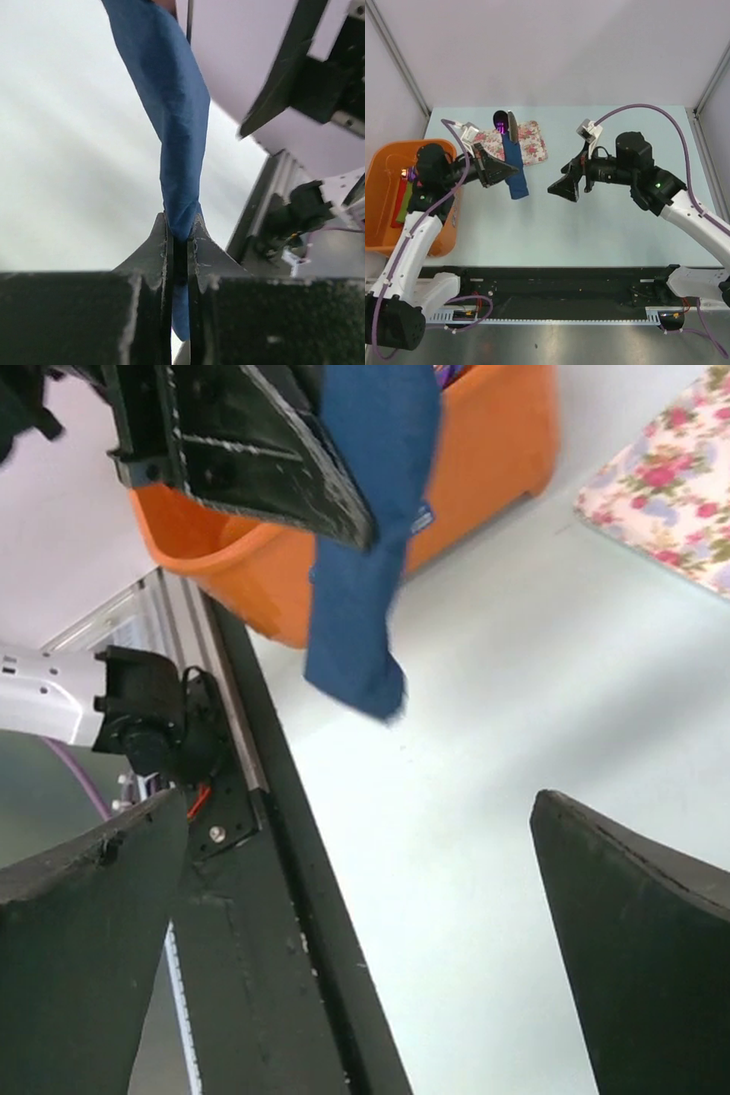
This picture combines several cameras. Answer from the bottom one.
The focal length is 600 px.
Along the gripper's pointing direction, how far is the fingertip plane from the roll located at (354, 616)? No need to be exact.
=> 0.09 m
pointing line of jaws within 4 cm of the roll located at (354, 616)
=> yes
